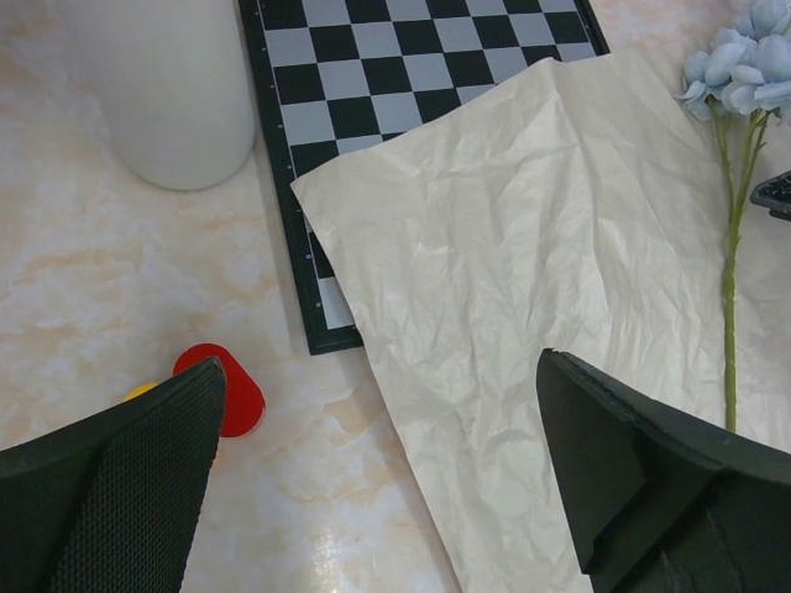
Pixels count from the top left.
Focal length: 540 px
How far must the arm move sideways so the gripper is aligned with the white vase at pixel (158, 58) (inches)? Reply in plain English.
Taken left-right from the claw, the white vase at pixel (158, 58) is located 4.7 inches left.

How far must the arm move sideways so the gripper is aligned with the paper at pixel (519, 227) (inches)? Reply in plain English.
Taken left-right from the claw, the paper at pixel (519, 227) is located 3.7 inches right.

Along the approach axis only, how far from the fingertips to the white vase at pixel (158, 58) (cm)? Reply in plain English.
The approach depth from the fingertips to the white vase at pixel (158, 58) is about 18.7 centimetres.

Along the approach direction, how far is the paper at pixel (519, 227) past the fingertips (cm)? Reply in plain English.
The forward offset of the paper at pixel (519, 227) from the gripper's fingertips along the tool axis is 20.3 centimetres.

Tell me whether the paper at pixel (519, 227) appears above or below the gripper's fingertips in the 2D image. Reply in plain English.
In the 2D image, the paper at pixel (519, 227) is above the gripper's fingertips.

